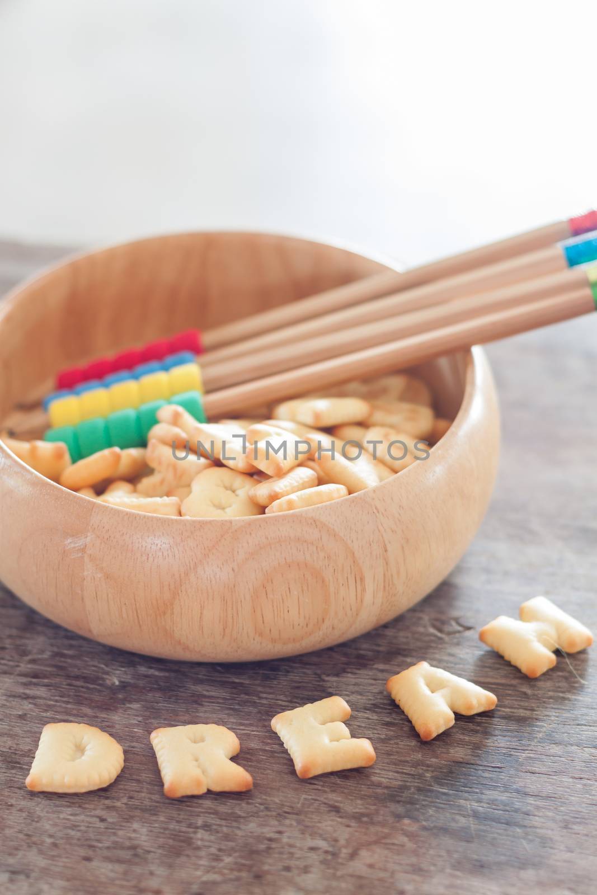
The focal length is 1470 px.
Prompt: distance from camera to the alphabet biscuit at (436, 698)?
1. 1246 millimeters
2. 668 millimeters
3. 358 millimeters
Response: 3

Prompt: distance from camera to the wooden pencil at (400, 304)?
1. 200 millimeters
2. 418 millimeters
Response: 2

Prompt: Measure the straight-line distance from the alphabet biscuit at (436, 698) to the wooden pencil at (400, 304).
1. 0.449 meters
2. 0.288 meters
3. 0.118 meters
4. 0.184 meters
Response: 3

